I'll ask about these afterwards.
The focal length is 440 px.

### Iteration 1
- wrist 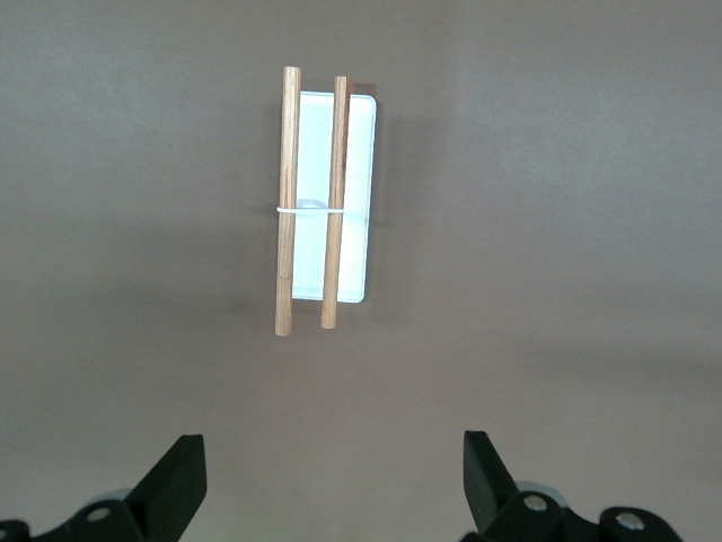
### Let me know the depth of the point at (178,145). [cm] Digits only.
50.9

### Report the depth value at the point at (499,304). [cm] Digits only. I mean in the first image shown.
54.2


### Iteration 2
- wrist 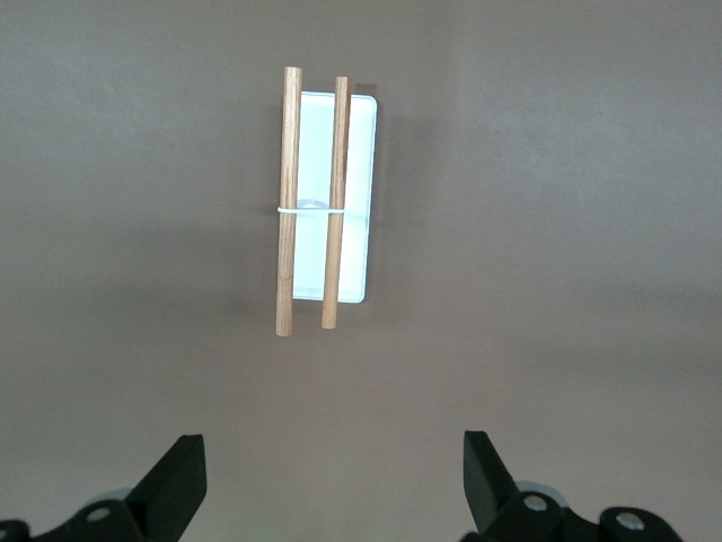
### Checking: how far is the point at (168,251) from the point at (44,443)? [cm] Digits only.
33.4

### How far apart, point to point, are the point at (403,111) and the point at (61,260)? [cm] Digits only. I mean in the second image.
45.8


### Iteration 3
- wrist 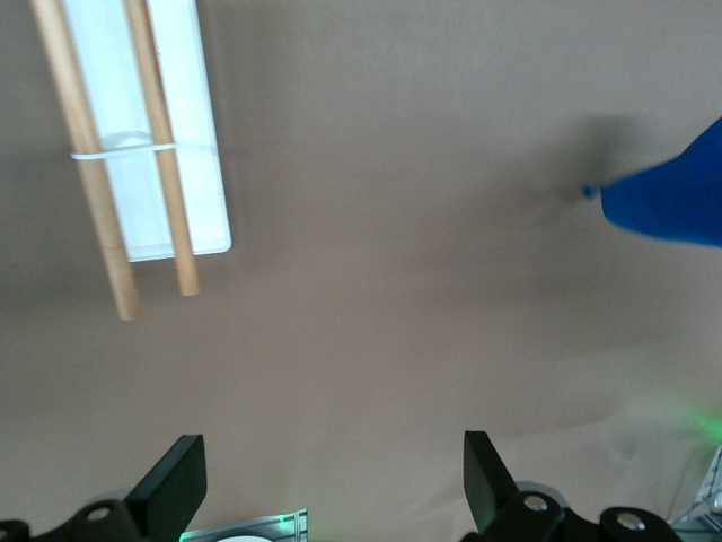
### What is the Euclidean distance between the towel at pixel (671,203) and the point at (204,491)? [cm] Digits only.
44.7


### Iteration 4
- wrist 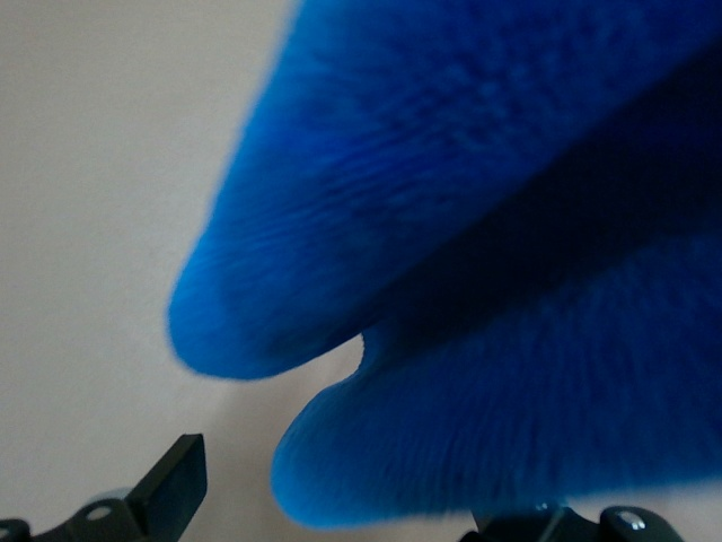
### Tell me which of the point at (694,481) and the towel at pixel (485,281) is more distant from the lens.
towel at pixel (485,281)

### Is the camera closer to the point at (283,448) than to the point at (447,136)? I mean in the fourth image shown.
No

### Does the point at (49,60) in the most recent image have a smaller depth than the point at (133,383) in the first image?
Yes


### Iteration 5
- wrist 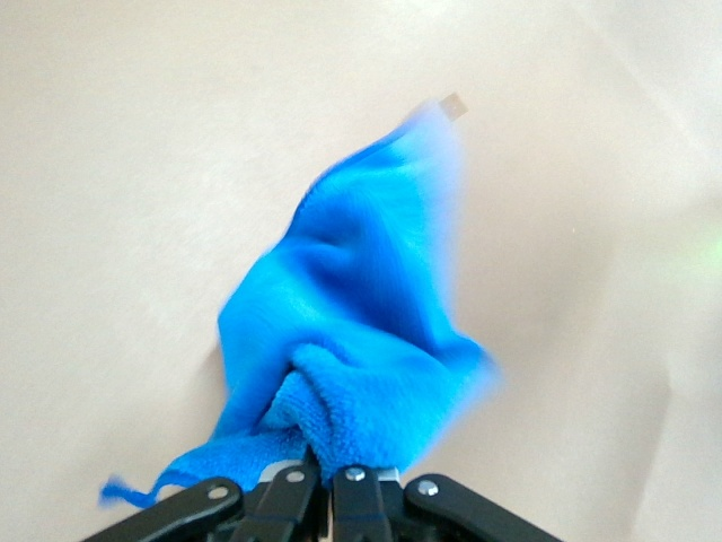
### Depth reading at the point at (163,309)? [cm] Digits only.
31.1

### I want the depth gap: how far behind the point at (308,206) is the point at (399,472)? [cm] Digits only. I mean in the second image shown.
8.0

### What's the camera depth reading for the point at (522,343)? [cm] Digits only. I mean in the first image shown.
55.2

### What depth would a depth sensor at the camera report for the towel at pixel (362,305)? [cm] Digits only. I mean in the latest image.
16.6

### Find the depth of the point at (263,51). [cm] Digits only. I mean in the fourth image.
40.3

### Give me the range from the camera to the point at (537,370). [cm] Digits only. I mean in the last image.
43.6

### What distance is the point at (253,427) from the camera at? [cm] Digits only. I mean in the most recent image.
16.0

